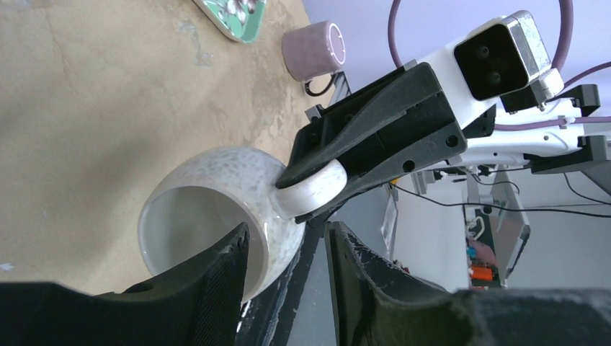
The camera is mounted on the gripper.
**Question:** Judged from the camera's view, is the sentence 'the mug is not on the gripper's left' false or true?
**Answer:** False

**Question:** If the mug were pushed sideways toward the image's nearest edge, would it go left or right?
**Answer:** Left

